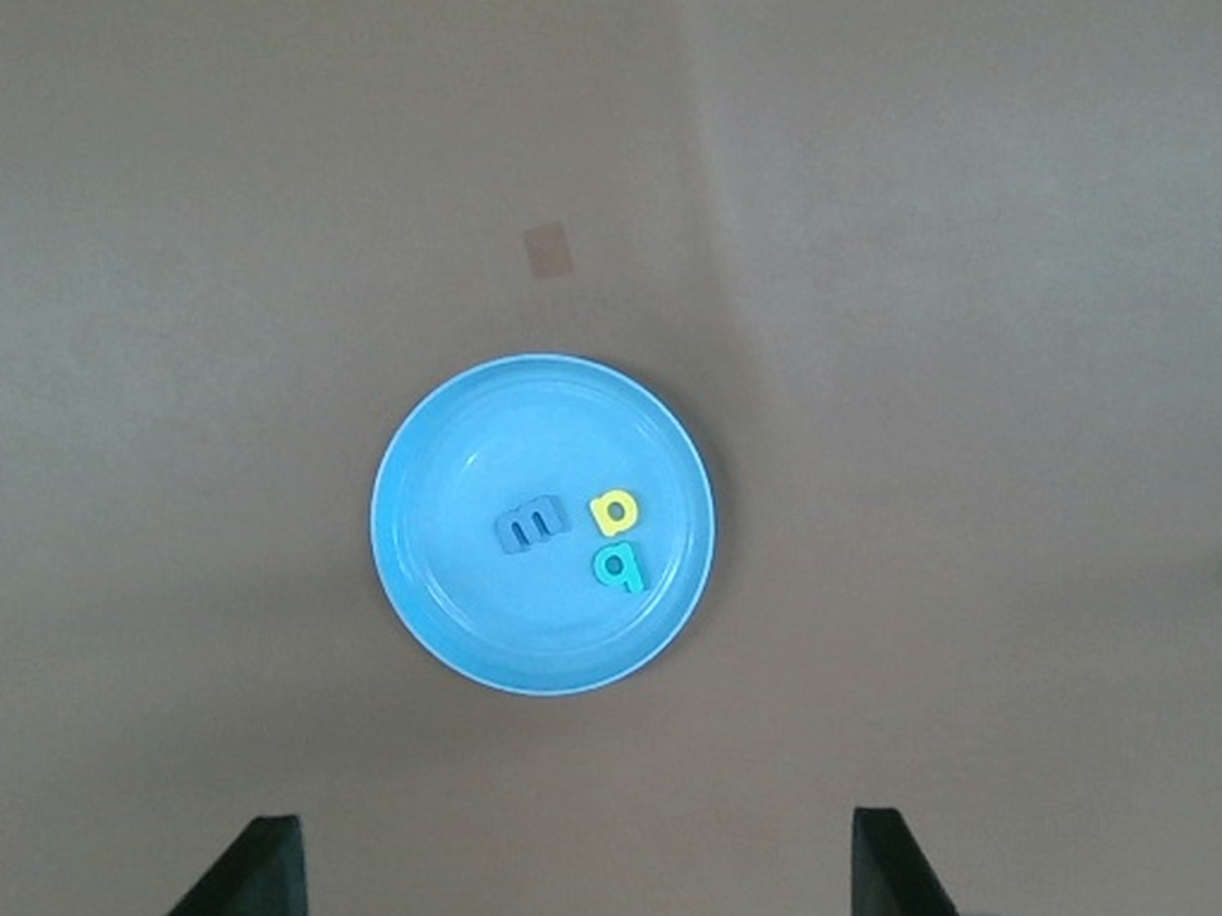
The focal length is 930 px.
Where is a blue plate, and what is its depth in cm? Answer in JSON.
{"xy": [541, 491], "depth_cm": 54.9}
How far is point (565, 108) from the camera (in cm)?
52.9
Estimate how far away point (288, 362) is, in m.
0.550
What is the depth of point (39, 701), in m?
0.579
